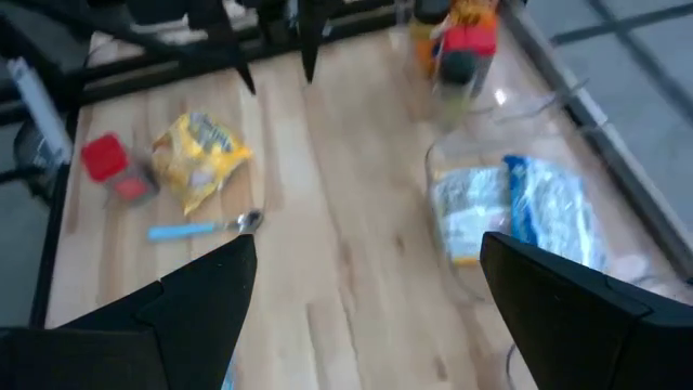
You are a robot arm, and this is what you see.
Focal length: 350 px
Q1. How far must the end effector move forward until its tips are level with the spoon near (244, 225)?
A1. 31.5 cm

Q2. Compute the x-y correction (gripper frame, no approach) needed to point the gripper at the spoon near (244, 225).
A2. left: 14.0 cm / down: 14.4 cm

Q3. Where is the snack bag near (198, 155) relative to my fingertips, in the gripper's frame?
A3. left: 20.5 cm / down: 6.2 cm / forward: 36.0 cm

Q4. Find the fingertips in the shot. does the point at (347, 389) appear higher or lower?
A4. lower

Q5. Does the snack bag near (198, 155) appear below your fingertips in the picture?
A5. no

